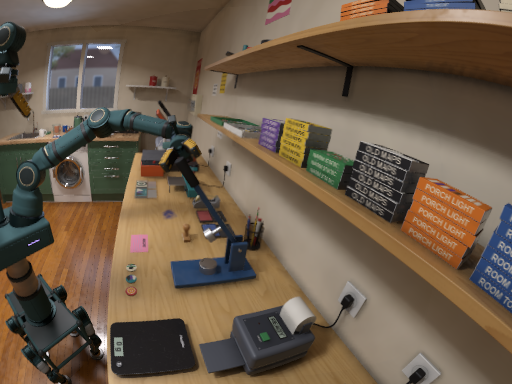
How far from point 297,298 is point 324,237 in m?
0.239

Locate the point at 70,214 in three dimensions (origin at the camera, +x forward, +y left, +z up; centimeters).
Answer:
(231.9, 232.3, -28.2)

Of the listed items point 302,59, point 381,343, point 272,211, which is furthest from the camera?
point 272,211

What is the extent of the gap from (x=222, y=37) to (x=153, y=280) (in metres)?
2.015

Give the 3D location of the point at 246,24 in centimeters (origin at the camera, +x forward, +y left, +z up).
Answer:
(130.5, 6.3, 111.8)

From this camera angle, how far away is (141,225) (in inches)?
40.27

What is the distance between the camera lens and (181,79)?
3048mm

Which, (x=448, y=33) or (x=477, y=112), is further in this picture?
(x=477, y=112)

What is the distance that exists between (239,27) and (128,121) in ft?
3.986

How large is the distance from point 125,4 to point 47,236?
240.3 cm

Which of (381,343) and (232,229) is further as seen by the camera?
(232,229)

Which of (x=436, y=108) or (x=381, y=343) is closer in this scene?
(x=436, y=108)

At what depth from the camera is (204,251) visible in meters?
0.948

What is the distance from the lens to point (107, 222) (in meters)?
2.389

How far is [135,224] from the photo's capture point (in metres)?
1.019

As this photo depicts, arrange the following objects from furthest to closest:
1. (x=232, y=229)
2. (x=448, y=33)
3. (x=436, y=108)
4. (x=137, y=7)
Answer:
(x=137, y=7)
(x=232, y=229)
(x=436, y=108)
(x=448, y=33)

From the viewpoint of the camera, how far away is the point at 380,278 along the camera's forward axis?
0.519m

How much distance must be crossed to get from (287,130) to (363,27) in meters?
0.322

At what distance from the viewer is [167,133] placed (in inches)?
29.62

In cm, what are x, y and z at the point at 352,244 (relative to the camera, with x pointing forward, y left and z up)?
(61.6, -27.1, -14.8)

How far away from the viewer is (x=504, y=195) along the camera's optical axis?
0.253 metres

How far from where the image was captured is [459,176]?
13.49 inches

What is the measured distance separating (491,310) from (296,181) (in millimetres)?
419
